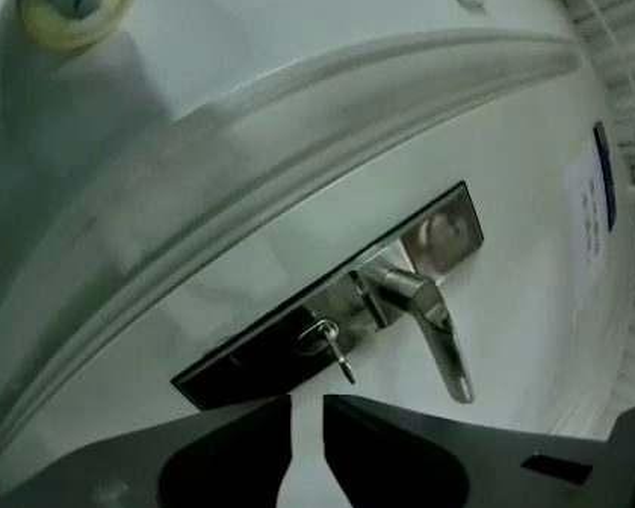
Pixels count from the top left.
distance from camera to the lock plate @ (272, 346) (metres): 0.165
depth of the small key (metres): 0.178
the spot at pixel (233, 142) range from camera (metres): 0.164
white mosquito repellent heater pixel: can't see any white mosquito repellent heater
